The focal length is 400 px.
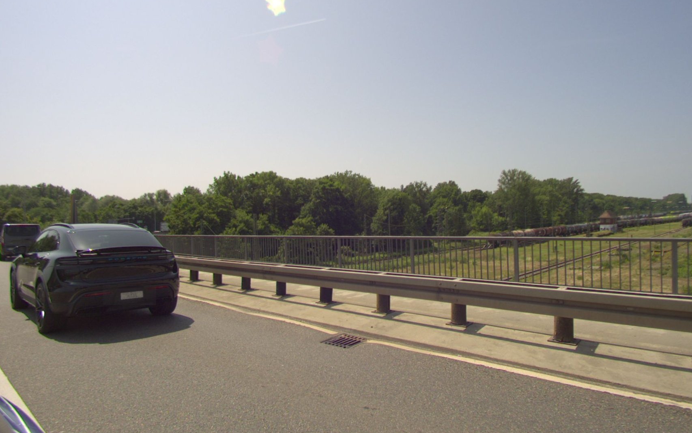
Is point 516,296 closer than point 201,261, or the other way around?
point 201,261

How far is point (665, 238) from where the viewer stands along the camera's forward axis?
620cm

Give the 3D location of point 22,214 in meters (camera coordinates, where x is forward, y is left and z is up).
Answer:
(69.01, 55.45, 0.24)

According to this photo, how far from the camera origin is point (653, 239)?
20.7 feet

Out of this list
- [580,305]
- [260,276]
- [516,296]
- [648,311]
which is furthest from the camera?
[516,296]

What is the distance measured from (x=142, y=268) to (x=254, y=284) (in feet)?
15.9

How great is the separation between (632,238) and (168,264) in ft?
23.2

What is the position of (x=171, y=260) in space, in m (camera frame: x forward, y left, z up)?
(5.62, 2.44, -0.60)

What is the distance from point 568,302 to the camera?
44.4 m

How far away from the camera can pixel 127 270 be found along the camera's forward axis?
16.9ft

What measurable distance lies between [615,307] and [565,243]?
42767 millimetres

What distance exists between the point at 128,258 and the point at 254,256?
28.4 feet

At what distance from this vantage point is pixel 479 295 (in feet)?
167

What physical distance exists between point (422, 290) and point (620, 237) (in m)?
49.3

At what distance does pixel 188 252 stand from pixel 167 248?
1.42 feet

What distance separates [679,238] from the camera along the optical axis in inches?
241

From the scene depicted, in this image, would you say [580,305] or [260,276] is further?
[580,305]

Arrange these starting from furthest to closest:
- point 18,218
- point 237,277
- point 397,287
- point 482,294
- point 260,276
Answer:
1. point 18,218
2. point 397,287
3. point 482,294
4. point 237,277
5. point 260,276

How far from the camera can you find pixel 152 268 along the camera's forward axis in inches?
212

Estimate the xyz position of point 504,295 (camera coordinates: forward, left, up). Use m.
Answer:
(48.54, -19.00, -9.25)

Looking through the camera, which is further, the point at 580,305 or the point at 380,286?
the point at 380,286

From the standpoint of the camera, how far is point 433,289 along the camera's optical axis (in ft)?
181

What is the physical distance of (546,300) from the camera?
153 feet
